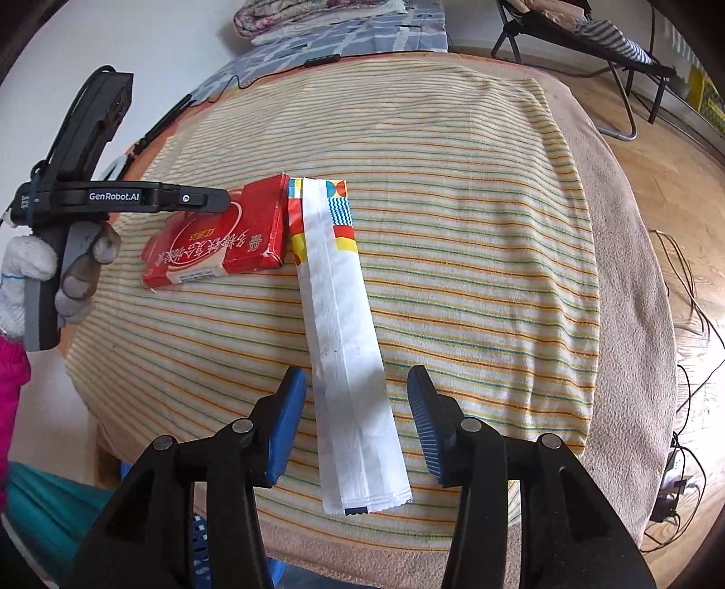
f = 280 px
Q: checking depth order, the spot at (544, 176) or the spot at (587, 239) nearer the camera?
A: The spot at (587, 239)
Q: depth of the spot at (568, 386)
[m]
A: 0.106 m
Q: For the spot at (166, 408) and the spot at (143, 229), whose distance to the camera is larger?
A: The spot at (143, 229)
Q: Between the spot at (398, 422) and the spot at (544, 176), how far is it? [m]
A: 0.203 m
